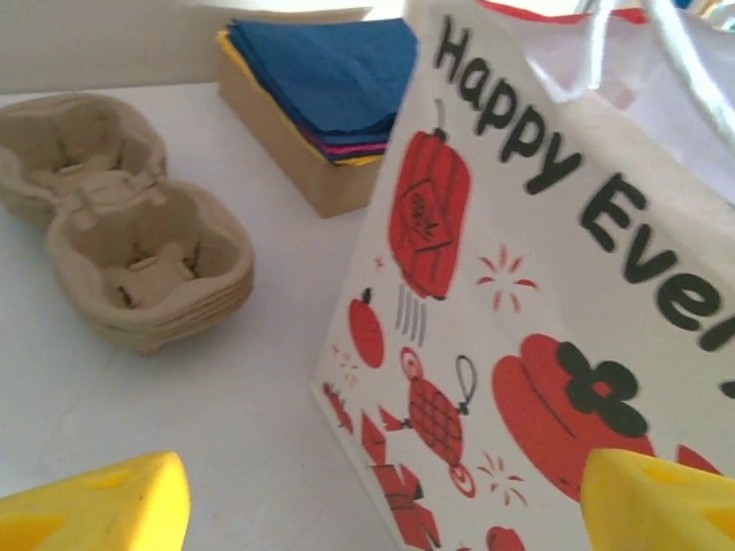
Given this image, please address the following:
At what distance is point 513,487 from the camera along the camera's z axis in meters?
0.19

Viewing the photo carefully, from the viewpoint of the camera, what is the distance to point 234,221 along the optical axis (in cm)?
33.9

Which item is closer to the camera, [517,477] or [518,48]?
[518,48]

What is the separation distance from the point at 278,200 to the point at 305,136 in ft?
0.22

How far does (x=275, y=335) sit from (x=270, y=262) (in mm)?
70

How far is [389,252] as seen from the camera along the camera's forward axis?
0.22 m

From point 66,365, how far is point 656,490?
339mm

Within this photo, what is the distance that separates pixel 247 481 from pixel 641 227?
0.855 feet

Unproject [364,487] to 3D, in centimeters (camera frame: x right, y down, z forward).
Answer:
(-0.2, 12.8, 31.7)

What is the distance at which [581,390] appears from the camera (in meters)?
0.15

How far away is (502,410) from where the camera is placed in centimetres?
18.2

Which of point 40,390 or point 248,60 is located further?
point 248,60

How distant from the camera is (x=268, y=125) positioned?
1.576 ft

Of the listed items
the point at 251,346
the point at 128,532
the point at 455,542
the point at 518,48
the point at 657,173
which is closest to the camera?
the point at 128,532

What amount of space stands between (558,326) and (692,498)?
0.271 feet

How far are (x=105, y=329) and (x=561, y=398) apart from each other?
240 millimetres

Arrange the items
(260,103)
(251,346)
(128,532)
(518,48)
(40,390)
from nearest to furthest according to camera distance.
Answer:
(128,532), (518,48), (40,390), (251,346), (260,103)

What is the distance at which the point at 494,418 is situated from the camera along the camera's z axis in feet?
0.62

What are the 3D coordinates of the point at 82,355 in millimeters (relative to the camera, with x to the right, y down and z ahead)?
(-179, 51, 331)

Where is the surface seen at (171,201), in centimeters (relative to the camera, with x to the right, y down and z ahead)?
(-13.0, -4.9, 35.0)

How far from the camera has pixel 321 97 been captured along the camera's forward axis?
462 mm

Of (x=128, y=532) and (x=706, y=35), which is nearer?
(x=128, y=532)

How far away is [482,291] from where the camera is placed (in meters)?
0.18
